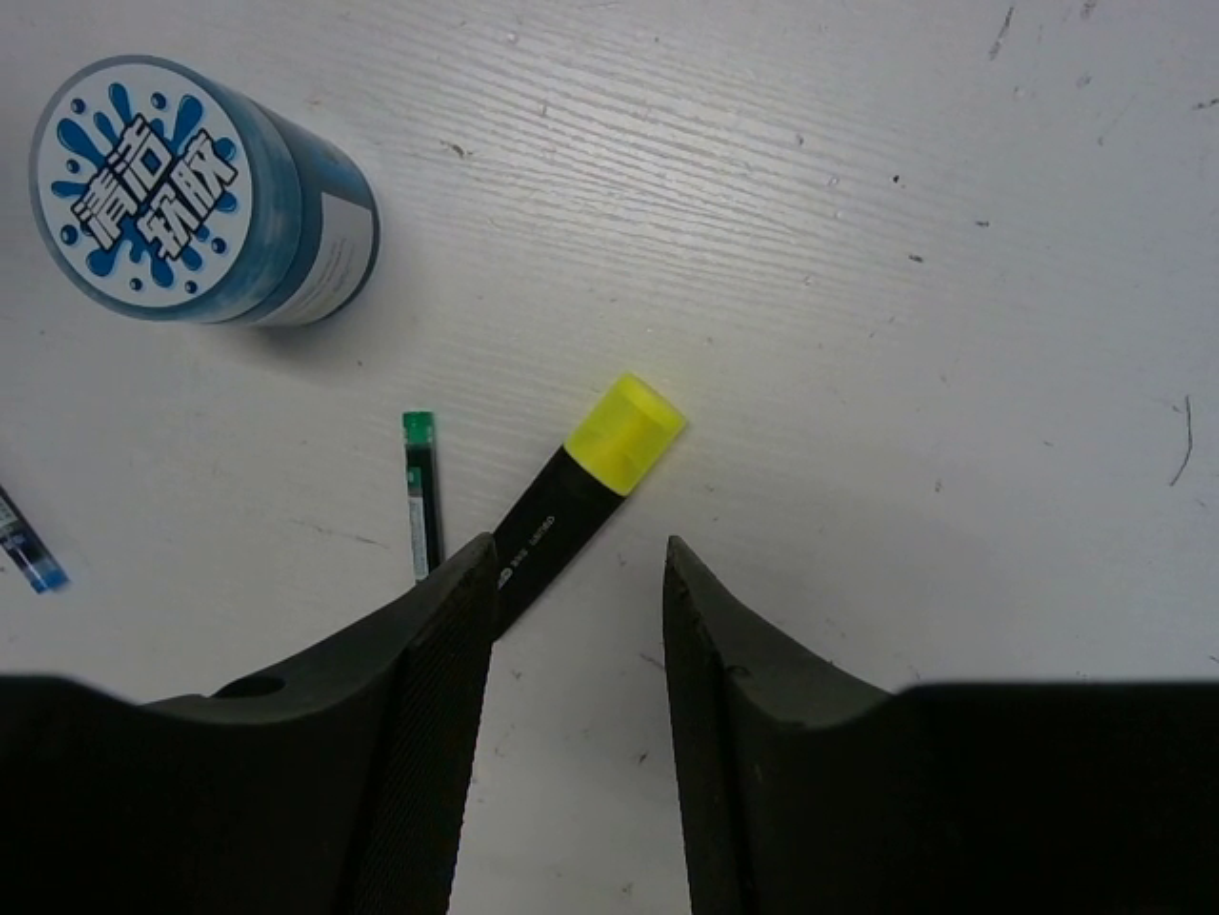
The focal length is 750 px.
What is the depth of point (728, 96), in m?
0.229
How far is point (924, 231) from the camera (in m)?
0.230
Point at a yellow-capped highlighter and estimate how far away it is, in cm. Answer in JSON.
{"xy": [633, 427], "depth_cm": 23.6}
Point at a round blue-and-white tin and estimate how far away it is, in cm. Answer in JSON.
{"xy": [187, 204], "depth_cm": 18.4}
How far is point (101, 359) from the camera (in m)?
0.266
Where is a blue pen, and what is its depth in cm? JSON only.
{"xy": [27, 551], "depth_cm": 27.7}
